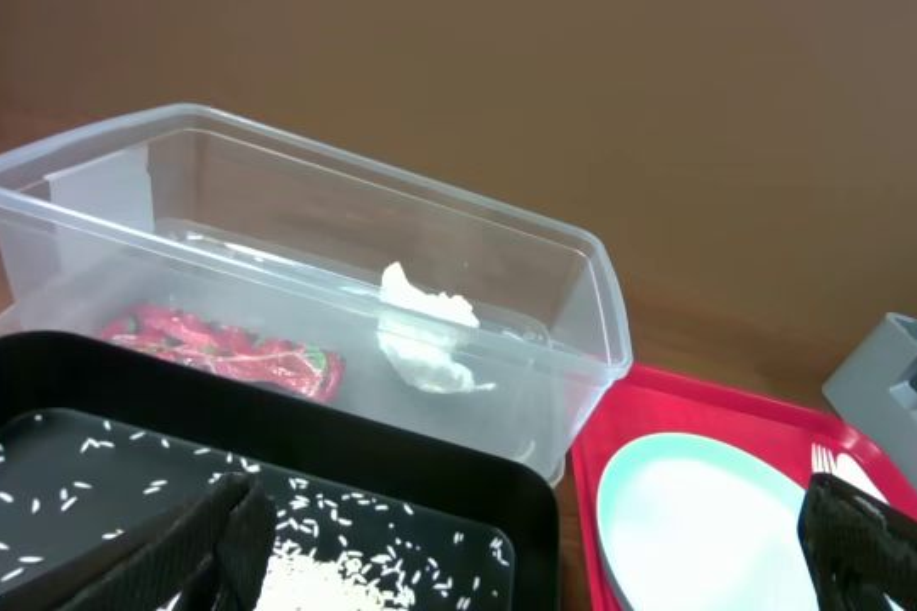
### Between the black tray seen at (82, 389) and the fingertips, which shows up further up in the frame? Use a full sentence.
The black tray seen at (82, 389) is further up in the frame.

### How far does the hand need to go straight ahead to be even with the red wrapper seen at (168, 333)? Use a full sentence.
Counting only the direction the gripper points, the red wrapper seen at (168, 333) is ahead of the jaw tips by 20 cm.

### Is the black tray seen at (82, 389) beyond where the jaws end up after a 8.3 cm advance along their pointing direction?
Yes.

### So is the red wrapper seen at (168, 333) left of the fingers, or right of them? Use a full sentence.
The red wrapper seen at (168, 333) lies to the gripper's left.

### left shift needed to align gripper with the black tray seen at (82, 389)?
Yes.

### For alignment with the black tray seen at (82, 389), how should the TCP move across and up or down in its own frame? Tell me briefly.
It's 22 cm left and 8 cm down.

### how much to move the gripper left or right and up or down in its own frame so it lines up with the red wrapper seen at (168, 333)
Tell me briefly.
Move the gripper 21 cm left and 8 cm down.

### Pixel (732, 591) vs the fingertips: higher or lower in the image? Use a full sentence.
Pixel (732, 591) is lower in the image.

